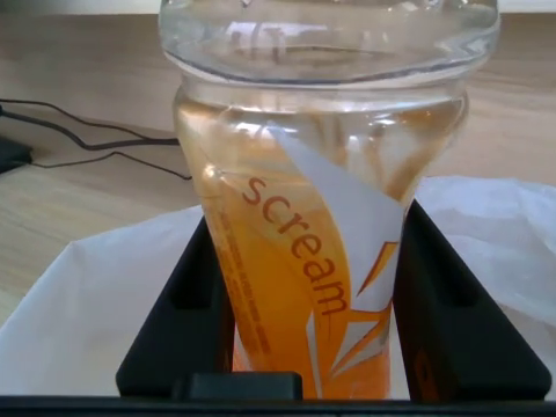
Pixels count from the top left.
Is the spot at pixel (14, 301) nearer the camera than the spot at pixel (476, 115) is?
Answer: Yes
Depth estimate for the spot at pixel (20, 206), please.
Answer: 29.6 cm
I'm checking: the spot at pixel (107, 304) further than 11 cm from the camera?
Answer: Yes
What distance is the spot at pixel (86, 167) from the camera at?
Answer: 34.8 cm
